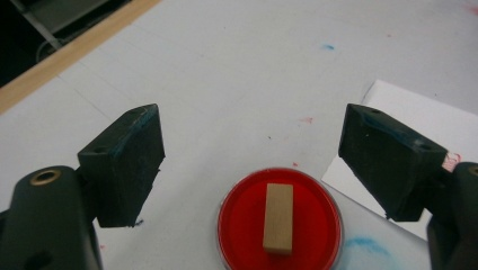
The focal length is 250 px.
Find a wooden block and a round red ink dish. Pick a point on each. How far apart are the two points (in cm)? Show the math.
Wooden block: at (280, 199), depth: about 13.8 cm
Round red ink dish: at (316, 216), depth: about 15.3 cm
Offset across the image: about 2.9 cm
Depth offset = 15.3 - 13.8 = 1.5 cm
Straight-line distance = sqrt(offset across the image^2 + depth offset^2) = sqrt(2.9^2 + 1.5^2) = 3.3 cm
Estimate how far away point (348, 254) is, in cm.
15.0
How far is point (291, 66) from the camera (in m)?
0.246
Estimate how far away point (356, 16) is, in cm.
27.1
